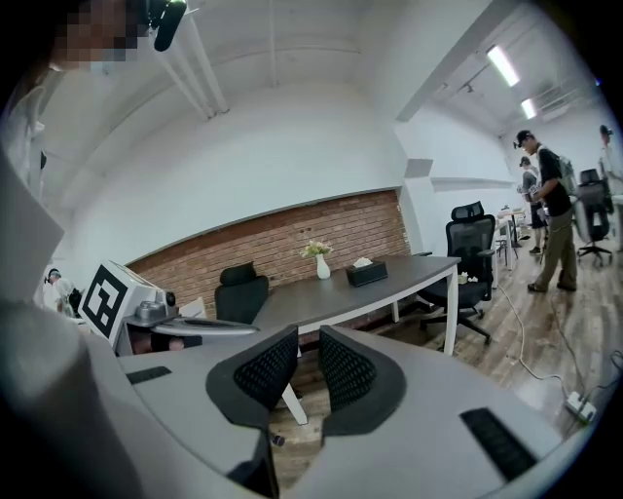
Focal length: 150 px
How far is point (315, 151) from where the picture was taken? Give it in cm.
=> 124 cm
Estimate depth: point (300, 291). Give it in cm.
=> 97 cm
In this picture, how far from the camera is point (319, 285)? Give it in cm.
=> 103 cm
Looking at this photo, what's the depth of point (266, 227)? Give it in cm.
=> 132 cm
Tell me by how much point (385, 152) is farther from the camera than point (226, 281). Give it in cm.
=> 21 cm
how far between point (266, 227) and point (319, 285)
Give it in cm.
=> 72 cm
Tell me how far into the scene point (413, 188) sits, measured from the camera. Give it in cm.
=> 129 cm
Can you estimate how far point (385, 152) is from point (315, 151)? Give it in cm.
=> 79 cm
